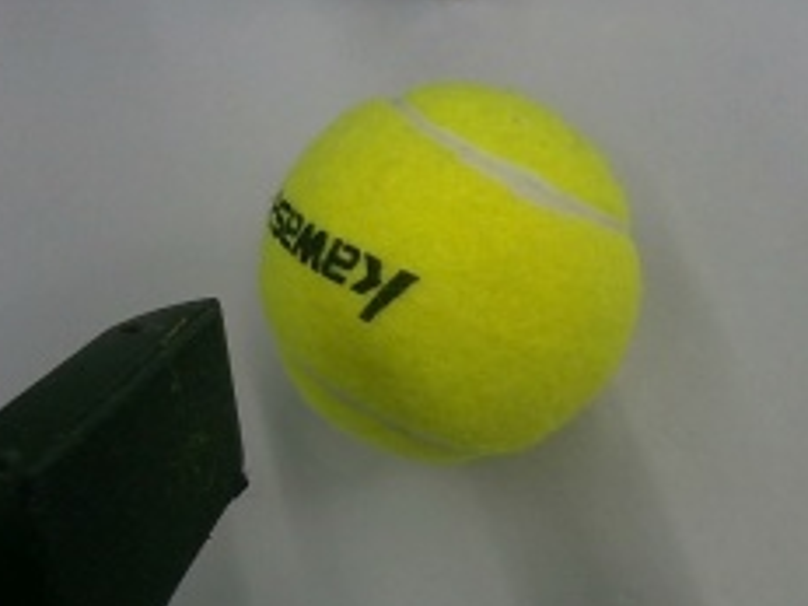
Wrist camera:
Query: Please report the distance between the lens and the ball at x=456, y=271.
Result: approx. 110 mm
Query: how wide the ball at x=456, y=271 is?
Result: approx. 60 mm
